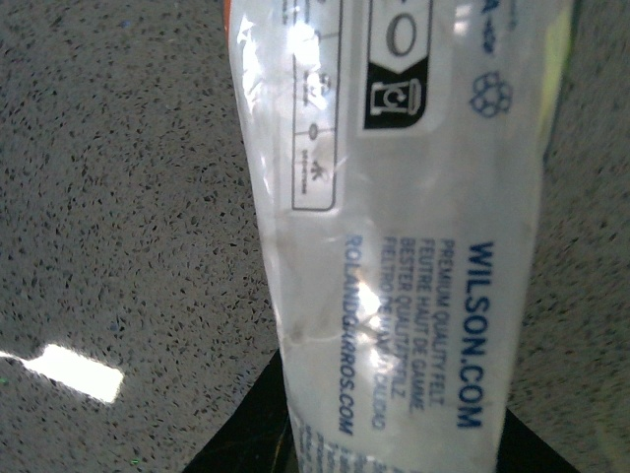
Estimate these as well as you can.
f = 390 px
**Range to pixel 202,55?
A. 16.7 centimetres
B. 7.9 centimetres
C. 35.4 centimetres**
A. 16.7 centimetres

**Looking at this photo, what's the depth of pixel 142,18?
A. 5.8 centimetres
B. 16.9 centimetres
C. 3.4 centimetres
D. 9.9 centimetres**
B. 16.9 centimetres

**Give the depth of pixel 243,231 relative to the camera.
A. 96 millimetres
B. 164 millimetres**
B. 164 millimetres

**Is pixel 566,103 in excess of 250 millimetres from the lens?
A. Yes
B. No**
B. No

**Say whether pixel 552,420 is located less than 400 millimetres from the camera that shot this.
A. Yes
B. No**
A. Yes

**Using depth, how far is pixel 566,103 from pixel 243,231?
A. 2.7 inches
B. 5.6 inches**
B. 5.6 inches

